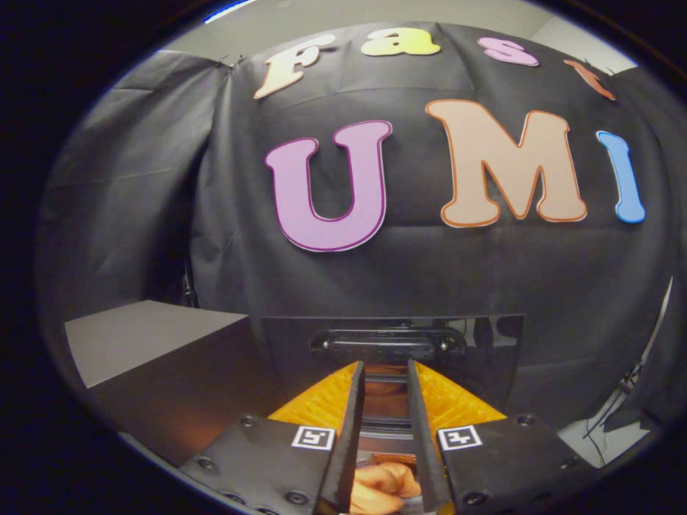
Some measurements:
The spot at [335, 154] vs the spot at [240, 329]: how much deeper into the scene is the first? about 0.131 metres
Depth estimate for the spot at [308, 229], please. about 0.506 metres
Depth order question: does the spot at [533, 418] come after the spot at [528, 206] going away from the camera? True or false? false
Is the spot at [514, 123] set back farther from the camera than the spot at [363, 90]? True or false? false
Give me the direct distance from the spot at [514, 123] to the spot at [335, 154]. about 0.370 metres
